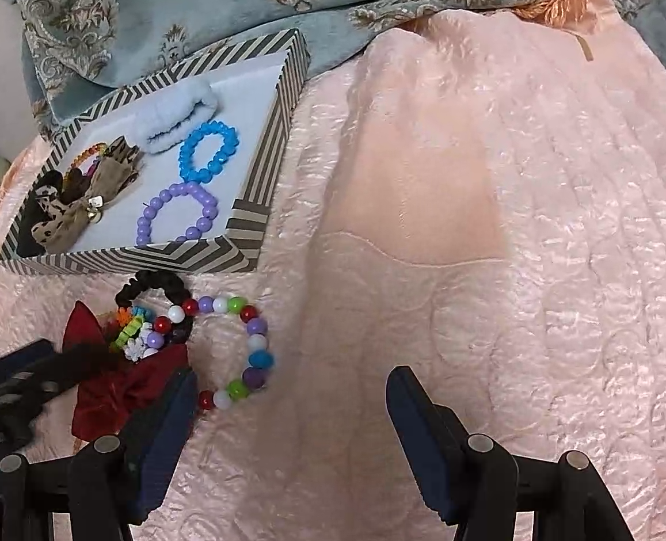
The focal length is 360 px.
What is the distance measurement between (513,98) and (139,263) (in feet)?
0.890

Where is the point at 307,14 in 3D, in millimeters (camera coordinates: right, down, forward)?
(-18, -273, 306)

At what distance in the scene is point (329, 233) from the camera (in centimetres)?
17.0

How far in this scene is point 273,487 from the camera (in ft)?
0.422

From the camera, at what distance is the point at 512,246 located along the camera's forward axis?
0.506 feet

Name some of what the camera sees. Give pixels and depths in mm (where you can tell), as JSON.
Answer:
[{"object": "bare pink quilt", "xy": [486, 277], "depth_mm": 151}, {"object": "multicoloured bead bracelet", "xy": [255, 341]}]

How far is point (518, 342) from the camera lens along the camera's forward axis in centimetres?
13.5

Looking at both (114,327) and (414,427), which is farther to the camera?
(114,327)

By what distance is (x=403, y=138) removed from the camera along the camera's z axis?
198mm

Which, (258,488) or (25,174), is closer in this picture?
(258,488)

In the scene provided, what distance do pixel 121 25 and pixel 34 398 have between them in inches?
18.07

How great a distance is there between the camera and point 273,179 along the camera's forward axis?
0.215 meters

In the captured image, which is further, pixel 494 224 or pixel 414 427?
pixel 494 224

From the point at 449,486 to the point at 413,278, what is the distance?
4.18 inches

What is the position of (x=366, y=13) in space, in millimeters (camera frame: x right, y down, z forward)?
(42, -252, 282)

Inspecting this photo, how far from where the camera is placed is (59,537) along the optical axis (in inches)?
5.09

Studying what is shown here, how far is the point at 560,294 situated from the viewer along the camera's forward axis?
0.456 ft

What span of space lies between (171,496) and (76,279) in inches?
8.02
